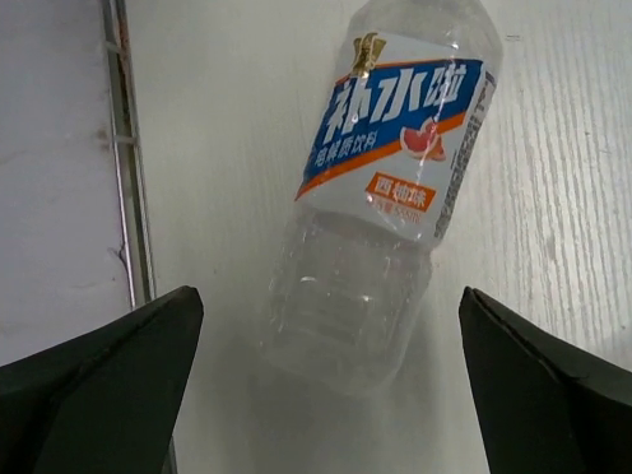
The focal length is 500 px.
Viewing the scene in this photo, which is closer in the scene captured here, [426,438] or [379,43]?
[379,43]

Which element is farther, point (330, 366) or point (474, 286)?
point (474, 286)

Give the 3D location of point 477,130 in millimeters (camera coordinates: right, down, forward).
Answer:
(62, -41, 187)

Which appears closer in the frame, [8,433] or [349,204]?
[8,433]

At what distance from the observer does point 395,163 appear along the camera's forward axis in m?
0.182

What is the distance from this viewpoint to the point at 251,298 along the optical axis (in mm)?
267

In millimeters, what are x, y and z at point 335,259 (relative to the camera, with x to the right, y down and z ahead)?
(8, 9, 191)

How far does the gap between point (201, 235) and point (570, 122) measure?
194 mm

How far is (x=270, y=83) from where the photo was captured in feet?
0.865

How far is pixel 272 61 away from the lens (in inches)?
10.36

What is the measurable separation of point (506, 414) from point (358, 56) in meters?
0.138

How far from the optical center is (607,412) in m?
0.063

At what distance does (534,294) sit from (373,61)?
0.434 feet

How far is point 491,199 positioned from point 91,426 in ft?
0.648

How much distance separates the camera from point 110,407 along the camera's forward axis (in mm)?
99

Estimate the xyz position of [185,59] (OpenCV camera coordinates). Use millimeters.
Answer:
(-70, -96, 276)

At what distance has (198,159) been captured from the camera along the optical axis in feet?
0.900

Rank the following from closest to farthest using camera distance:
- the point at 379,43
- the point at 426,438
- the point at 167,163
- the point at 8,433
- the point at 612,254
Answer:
the point at 8,433, the point at 379,43, the point at 612,254, the point at 426,438, the point at 167,163

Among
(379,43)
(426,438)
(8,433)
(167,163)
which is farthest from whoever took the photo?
(167,163)

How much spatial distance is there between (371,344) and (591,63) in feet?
0.546

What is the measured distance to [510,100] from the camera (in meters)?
0.233

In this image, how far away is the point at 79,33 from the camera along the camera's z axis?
0.289 meters

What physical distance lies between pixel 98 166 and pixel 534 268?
0.778 ft
